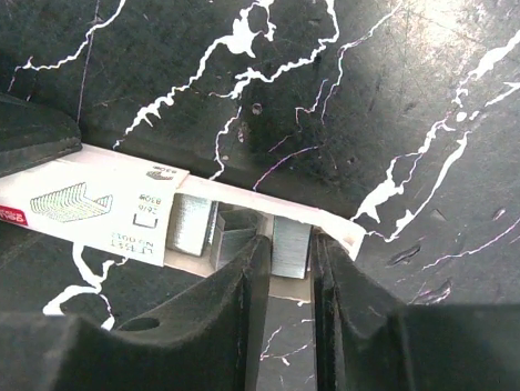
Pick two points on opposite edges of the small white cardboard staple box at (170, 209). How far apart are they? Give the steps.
Real size ≈ 3.1 cm
Endpoints: (156, 265), (181, 168)
Size in pixels = sqrt((181 - 156)^2 + (265 - 168)^2) = 100 px
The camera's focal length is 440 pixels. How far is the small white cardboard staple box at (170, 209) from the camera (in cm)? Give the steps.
Distance = focal length * real size / size in pixels = 440 * 3.1 / 100 = 13.6 cm
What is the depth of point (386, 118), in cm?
13.2
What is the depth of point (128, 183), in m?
0.125
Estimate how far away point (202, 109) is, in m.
0.133
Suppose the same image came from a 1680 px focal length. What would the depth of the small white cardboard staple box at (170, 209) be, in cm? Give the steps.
Distance = focal length * real size / size in pixels = 1680 * 3.1 / 100 = 52.1 cm
